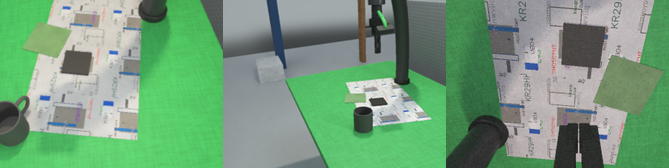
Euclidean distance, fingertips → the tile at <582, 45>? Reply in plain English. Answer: The straight-line distance between the gripper tips and the tile at <582, 45> is 9.6 in.
